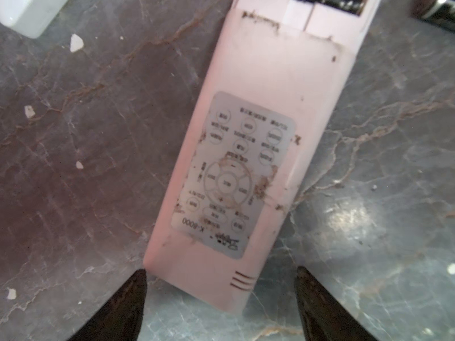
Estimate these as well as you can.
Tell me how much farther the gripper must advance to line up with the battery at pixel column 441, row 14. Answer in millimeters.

Close to 33mm.

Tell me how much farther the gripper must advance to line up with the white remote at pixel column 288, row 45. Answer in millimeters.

Close to 28mm.

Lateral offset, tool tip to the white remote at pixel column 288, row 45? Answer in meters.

About 0.028m right, I think.

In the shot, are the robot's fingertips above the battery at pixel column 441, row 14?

No.

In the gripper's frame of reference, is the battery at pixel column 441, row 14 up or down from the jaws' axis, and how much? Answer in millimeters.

It's 105mm up.

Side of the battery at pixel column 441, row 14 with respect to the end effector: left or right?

Right, I think.

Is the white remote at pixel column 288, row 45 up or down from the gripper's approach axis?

It's up in the gripper's frame.

